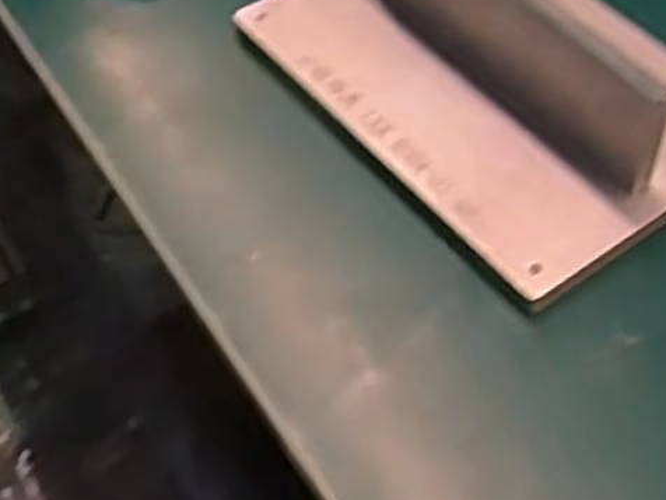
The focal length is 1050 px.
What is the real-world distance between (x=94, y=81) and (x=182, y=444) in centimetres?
20.5

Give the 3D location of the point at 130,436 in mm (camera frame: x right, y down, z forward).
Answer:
(-112, 103, 604)

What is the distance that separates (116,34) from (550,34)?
0.233 meters

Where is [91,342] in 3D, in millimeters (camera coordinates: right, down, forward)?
(-152, 58, 685)

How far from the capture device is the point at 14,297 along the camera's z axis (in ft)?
2.146

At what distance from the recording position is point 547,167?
1.341 ft

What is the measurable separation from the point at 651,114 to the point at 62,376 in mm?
415

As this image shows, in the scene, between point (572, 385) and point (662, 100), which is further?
point (572, 385)

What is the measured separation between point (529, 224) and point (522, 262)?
18mm

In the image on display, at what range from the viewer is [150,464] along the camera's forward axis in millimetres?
593

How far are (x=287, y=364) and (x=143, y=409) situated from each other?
131 mm

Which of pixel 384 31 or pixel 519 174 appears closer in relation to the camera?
pixel 519 174

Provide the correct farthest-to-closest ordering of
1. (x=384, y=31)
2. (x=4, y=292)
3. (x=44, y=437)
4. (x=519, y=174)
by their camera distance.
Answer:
1. (x=4, y=292)
2. (x=44, y=437)
3. (x=384, y=31)
4. (x=519, y=174)

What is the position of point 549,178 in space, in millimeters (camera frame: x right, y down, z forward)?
(84, -28, 405)

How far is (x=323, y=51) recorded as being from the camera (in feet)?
1.496

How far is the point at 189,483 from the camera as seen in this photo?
1.924 feet

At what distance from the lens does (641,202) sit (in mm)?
396

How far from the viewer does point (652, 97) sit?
365mm

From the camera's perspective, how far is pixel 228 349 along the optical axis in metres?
0.377

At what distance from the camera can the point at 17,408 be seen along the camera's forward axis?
2.028 feet

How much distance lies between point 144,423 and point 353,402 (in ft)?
0.523

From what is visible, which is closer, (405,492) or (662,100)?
(662,100)

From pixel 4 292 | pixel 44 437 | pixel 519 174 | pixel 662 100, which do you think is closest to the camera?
pixel 662 100
